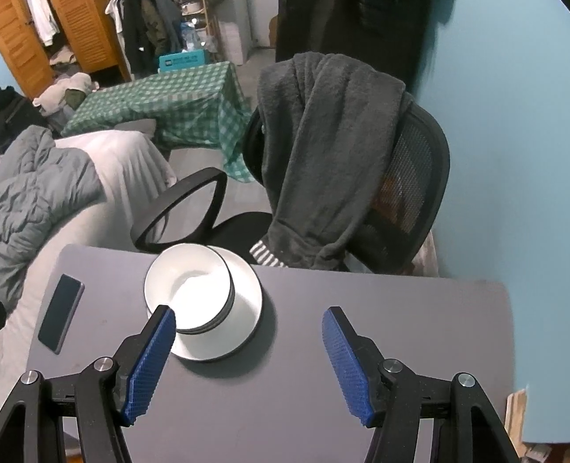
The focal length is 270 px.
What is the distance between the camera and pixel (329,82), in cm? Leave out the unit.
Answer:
38.6
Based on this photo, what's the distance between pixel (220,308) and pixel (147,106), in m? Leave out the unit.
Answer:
1.377
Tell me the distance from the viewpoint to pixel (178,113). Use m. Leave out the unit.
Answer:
1.281
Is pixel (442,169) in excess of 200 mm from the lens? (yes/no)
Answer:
yes
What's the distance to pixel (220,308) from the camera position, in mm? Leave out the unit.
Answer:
274
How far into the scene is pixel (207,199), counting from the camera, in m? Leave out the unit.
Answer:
1.301
